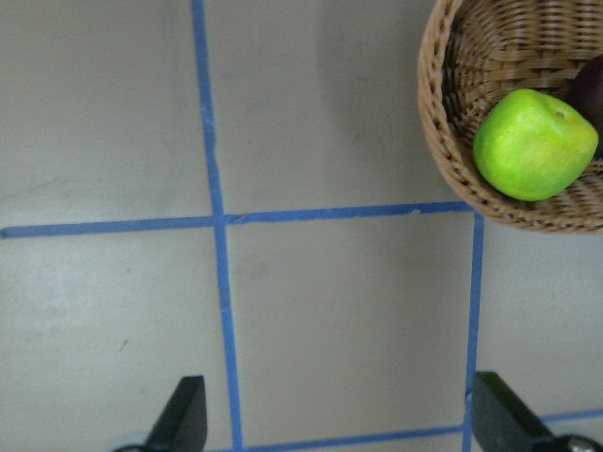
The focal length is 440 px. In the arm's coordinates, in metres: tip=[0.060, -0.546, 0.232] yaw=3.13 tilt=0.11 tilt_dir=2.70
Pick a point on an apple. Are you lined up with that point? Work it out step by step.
Apple: at (534, 145)
Where the gripper would land: (291, 250)
Offset right in the image ≈ 0.173 m
Offset up in the image ≈ 0.086 m
Image right, in the arm's axes = (cos(yaw), sin(yaw)) = (cos(3.13), sin(3.13)) = (-1.000, 0.012)
Image up, in the arm's axes = (-sin(yaw), cos(yaw)) = (-0.012, -1.000)
Move = offset right × image right + offset up × image up = 0.173 × (-1.000, 0.012) + 0.086 × (-0.012, -1.000) = (-0.174, -0.084) m
Target = tip + move = (0.060, -0.546) + (-0.174, -0.084) = (-0.114, -0.630) m
Distance to move = √((-0.174)² + (-0.084)²) = 0.193 m
Lined up (within 0.02 m)? 0.193 ≥ 0.02, so no
